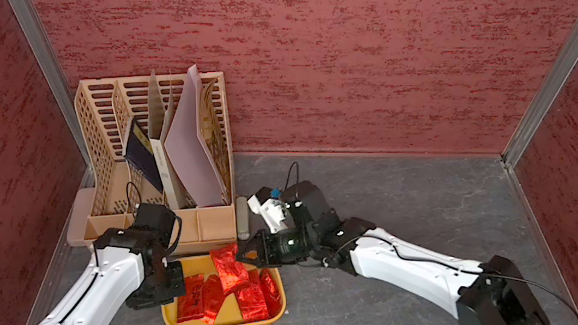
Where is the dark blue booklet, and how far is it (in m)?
(139, 146), 0.973 m
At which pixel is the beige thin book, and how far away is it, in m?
(170, 195), 0.954 m
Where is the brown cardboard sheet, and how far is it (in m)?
(154, 92), 1.019 m
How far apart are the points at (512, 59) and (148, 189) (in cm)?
93.8
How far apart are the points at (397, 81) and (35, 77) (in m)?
0.852
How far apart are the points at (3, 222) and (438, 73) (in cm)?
102.1
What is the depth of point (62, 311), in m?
0.490
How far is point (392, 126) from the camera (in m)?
1.204
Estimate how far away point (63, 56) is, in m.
1.032
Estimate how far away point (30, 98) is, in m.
0.978
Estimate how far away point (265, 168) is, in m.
1.208
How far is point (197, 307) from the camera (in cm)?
88.0
